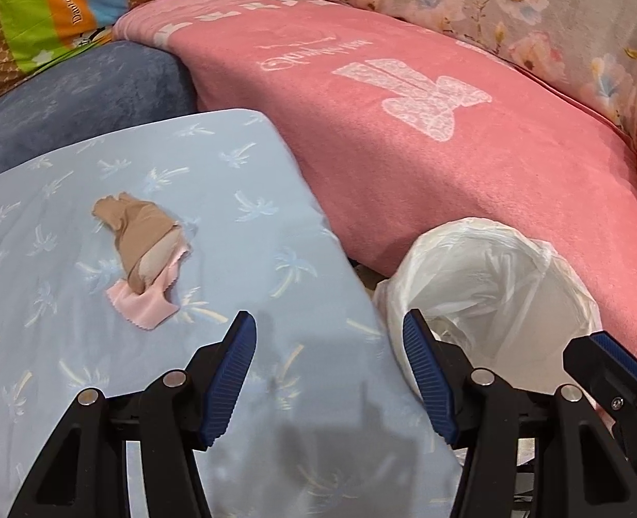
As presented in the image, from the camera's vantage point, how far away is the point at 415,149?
1.151 feet

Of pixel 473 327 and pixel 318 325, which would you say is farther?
pixel 473 327

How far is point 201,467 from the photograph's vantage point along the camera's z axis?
175 mm

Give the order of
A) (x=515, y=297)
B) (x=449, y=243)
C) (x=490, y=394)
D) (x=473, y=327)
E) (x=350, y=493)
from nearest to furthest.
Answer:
(x=490, y=394), (x=350, y=493), (x=449, y=243), (x=515, y=297), (x=473, y=327)

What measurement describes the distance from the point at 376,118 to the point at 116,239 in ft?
1.08

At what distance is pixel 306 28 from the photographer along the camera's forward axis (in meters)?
0.58

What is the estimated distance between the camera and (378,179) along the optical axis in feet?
1.30

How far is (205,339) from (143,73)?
625 mm

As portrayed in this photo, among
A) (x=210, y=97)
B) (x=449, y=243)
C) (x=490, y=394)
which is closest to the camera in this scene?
(x=490, y=394)

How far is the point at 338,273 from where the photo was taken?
282 mm

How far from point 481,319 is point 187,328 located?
38.4 centimetres

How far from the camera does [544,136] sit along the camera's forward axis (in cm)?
42.9

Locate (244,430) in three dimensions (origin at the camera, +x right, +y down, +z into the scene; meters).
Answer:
(-0.052, 0.121, 0.196)

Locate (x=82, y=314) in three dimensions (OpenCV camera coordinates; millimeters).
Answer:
(-209, 53, 221)

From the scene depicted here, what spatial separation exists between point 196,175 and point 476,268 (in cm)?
35.3

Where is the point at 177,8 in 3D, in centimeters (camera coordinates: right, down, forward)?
(-42.0, -70.9, 63.5)

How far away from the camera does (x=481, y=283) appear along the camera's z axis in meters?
0.38

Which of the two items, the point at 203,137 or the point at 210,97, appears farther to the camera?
the point at 210,97

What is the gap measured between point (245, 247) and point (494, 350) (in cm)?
37.6

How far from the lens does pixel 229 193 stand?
1.057 ft

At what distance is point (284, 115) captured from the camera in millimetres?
436

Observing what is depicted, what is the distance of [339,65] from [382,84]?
3.29 inches

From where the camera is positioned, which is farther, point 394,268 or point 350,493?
point 394,268
